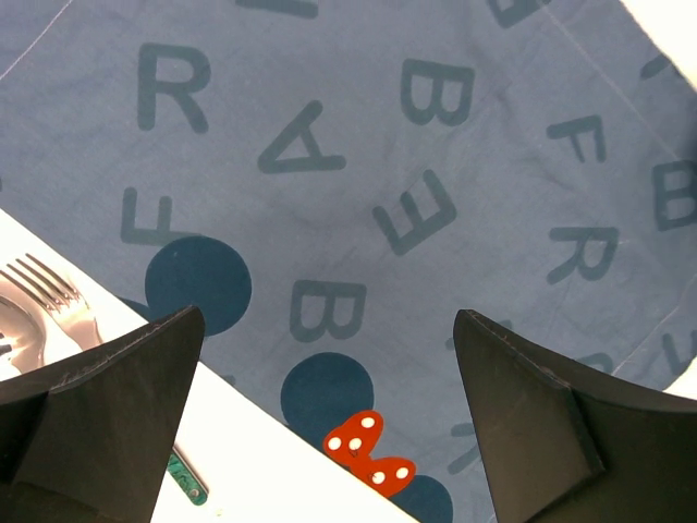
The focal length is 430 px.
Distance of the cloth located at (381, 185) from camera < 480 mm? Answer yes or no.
Yes.
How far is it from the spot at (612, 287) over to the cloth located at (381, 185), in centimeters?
21.1 cm.
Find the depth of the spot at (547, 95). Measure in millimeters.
318 mm.
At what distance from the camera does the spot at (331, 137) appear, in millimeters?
298 mm.
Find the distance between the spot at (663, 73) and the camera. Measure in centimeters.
33.2 cm.
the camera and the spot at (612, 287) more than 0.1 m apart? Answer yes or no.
Yes.
